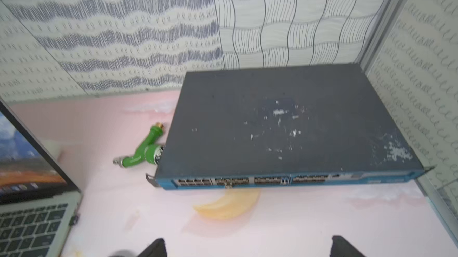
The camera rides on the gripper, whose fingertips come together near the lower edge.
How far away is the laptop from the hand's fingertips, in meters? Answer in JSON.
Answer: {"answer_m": 0.435}
